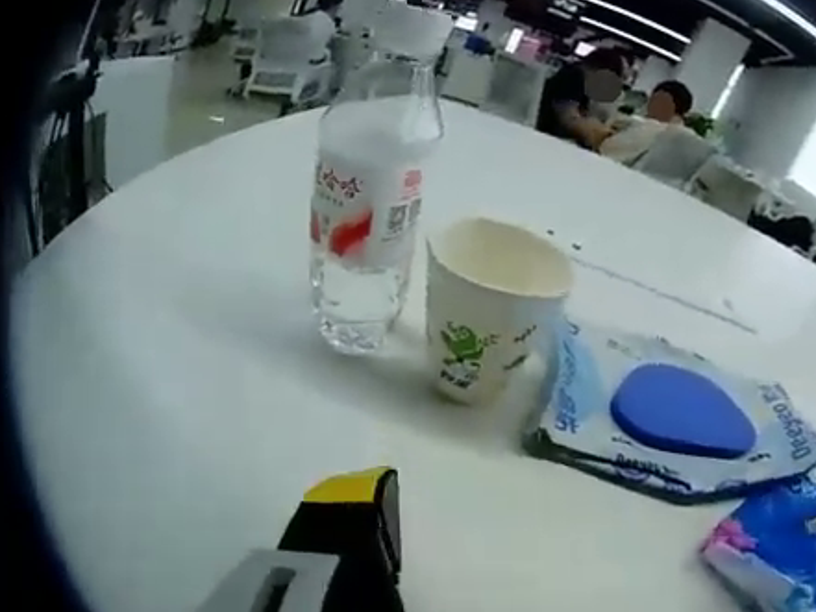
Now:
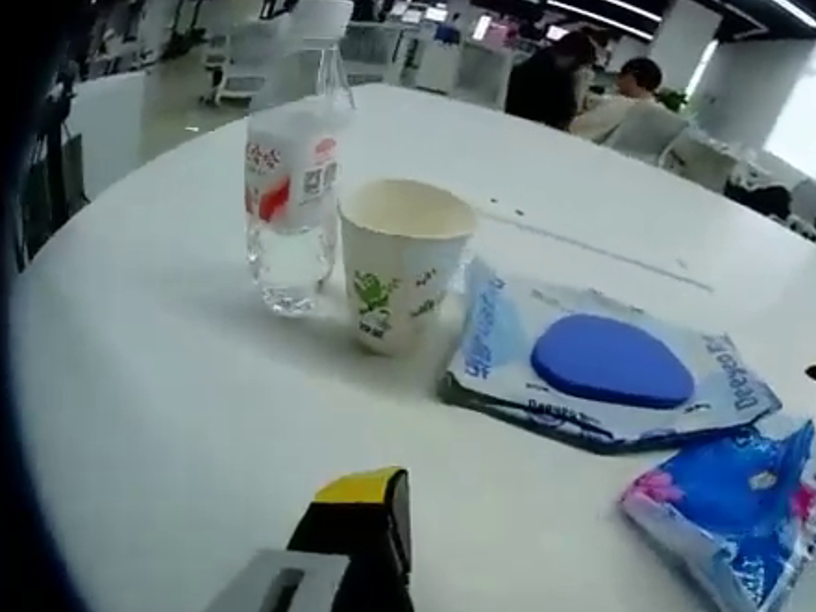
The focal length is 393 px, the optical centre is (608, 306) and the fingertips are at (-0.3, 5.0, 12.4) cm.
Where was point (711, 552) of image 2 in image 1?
[785, 594]
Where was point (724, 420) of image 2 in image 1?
[783, 469]
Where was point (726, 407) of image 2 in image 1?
[784, 457]
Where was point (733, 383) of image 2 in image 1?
[790, 433]
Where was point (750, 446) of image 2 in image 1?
[803, 492]
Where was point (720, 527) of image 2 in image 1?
[792, 571]
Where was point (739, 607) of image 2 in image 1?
out of view
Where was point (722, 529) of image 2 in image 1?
[794, 572]
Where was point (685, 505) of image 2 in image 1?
[761, 552]
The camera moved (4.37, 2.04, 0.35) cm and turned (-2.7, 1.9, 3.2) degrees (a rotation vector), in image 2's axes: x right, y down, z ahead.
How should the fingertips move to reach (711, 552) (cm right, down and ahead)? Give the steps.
In image 1: (785, 594)
Lens distortion: too large to triangulate
Depth by eye: about 14.3 cm
Right of the camera: about 4.5 cm
Down from the camera: about 10.7 cm
Offset = (right, down, depth) - fingertips = (4.5, 10.7, 14.3) - (-0.3, 5.0, 12.4) = (4.8, 5.7, 1.9) cm
Would closing now pinch that exact spot? no
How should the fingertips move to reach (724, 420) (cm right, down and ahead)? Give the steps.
In image 1: (783, 469)
Lens distortion: too large to triangulate
Depth by eye: about 24.4 cm
Right of the camera: about 7.6 cm
Down from the camera: about 7.5 cm
Offset = (right, down, depth) - fingertips = (7.6, 7.5, 24.4) - (-0.3, 5.0, 12.4) = (7.9, 2.5, 12.0) cm
Would closing now pinch that exact spot? no
